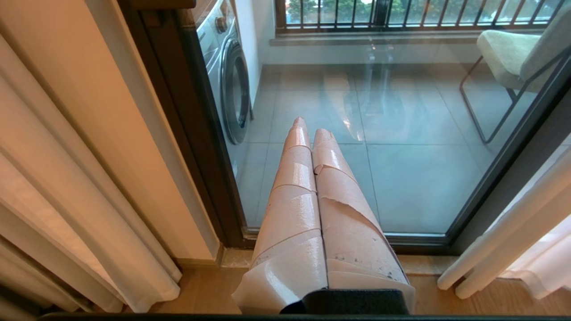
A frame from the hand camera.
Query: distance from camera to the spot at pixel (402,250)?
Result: 118.0 centimetres.
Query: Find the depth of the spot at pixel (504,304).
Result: 104.7 centimetres.
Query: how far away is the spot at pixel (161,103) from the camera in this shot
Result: 67.7 centimetres.
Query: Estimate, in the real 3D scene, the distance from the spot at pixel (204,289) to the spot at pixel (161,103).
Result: 79.6 centimetres.
